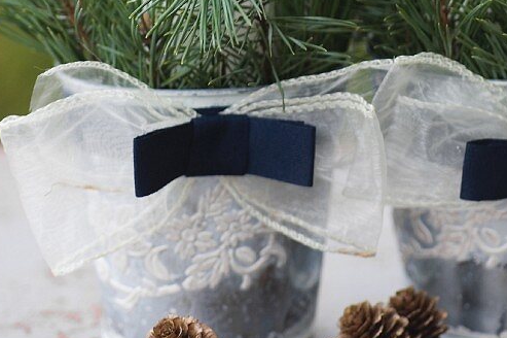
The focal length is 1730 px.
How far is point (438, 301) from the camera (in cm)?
71.2
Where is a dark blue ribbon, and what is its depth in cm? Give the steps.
Pixel: (225, 150)
Endpoints: (133, 156), (314, 144)
Apparent size = sqrt((314 - 133)**2 + (156 - 144)**2) = 181 px
Physical size ~ 7.1 cm
Distance = focal length * physical size / apparent size = 1730 * 7.1 / 181 = 67.9 cm
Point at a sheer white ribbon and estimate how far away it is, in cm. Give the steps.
Pixel: (121, 110)
Endpoints: (9, 161), (383, 161)
Apparent size = 383 - 9 = 374 px
Physical size ~ 14.7 cm
Distance = focal length * physical size / apparent size = 1730 * 14.7 / 374 = 68.0 cm
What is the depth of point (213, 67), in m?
0.69
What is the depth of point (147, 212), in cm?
67.4
